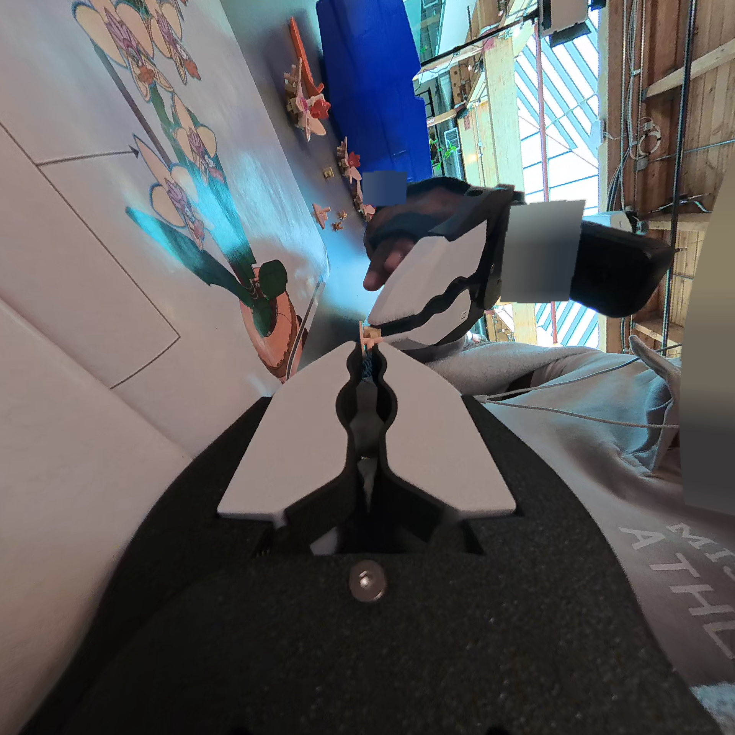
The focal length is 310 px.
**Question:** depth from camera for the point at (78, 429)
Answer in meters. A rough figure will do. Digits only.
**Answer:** 0.06

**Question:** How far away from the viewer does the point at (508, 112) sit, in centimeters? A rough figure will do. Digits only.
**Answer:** 497

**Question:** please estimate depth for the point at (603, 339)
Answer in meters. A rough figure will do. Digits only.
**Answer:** 4.29

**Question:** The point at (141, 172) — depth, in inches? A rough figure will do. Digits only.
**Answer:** 3

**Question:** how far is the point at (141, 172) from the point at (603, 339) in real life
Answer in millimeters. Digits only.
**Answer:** 5383

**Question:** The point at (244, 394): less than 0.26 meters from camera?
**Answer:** Yes.

